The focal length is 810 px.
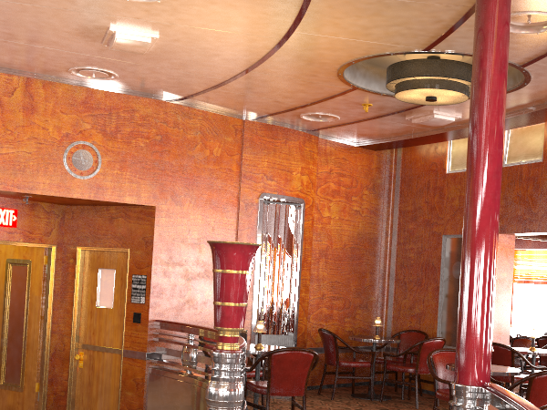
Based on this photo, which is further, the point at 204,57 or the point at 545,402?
the point at 204,57

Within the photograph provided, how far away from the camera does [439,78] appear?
6746 mm

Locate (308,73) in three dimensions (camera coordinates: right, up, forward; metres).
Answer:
(0.31, 1.16, 7.23)

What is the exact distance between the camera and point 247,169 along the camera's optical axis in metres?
9.30

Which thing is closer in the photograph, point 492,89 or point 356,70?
point 492,89

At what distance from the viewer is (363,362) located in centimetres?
937

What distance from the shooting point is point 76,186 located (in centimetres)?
810

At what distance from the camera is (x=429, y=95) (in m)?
6.99

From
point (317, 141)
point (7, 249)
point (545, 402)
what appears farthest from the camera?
point (317, 141)

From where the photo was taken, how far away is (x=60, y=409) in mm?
8993

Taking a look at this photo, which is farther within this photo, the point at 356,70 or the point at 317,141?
the point at 317,141

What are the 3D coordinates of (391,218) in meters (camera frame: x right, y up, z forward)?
(1.62, -0.18, 11.06)

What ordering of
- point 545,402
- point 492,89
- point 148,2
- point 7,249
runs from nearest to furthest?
point 492,89, point 148,2, point 545,402, point 7,249

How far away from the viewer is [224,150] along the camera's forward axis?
9.14 metres

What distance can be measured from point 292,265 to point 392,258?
1.83 meters

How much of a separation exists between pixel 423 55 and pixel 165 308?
3.72 meters

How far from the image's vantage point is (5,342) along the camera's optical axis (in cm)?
937

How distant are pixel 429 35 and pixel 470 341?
2.42 m

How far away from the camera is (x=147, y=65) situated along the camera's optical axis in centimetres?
735

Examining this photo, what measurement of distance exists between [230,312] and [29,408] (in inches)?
178

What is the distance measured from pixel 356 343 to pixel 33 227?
4350 millimetres

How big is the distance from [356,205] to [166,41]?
4682 mm

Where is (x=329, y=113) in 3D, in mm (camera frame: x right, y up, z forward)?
(615, 994, 8893)
